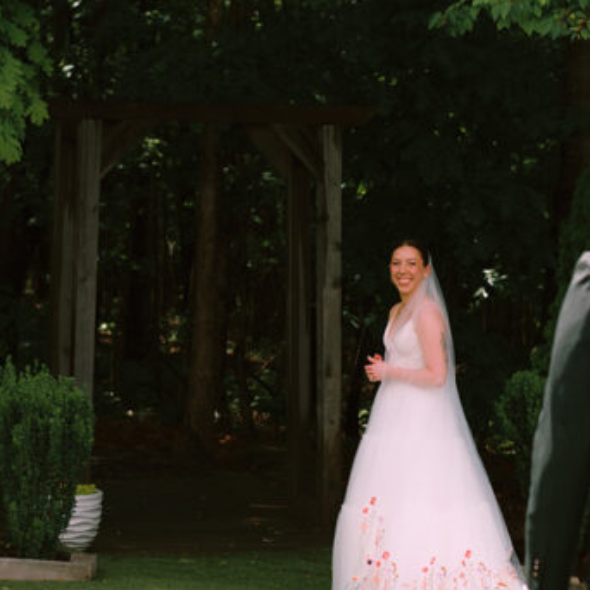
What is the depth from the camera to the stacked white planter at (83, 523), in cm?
1184.4
